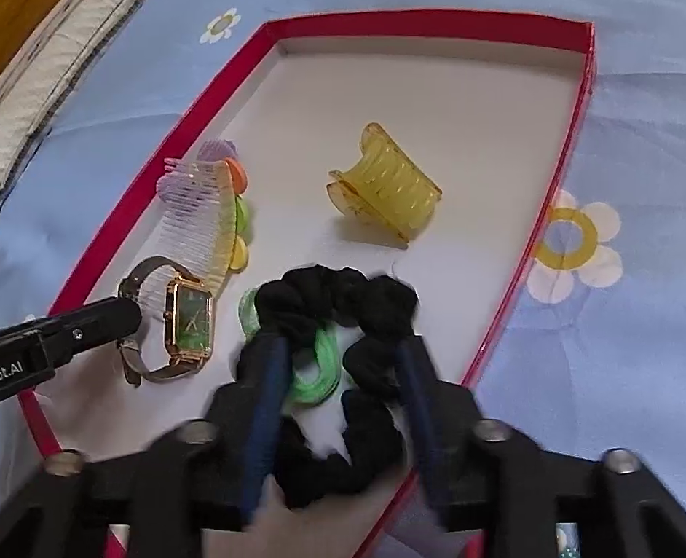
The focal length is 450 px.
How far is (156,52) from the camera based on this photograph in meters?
0.385

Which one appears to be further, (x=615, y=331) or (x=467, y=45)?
(x=467, y=45)

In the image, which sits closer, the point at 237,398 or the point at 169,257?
the point at 237,398

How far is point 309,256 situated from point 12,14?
38.18 inches

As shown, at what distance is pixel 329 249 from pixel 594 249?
4.18 inches

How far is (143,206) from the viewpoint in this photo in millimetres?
243

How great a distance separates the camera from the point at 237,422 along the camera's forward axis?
3.28 inches

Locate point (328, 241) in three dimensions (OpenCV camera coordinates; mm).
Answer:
(-6, -16, 192)

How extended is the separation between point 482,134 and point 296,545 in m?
0.178

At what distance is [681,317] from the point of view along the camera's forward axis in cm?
11.5

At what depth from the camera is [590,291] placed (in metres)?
0.134

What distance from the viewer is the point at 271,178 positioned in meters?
0.225

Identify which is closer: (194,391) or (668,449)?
(668,449)

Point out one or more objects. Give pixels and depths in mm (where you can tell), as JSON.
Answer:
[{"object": "gold watch", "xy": [186, 312], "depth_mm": 186}, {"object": "black scrunchie", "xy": [327, 291], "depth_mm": 145}, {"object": "green bow", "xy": [317, 366]}, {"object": "red-rimmed white tray", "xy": [502, 144], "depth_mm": 172}]

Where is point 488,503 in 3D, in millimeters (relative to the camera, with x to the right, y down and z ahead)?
(24, 38, 66)

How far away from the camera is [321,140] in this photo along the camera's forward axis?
0.724 feet

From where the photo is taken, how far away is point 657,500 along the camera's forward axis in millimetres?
56

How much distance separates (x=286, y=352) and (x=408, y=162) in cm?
8.7
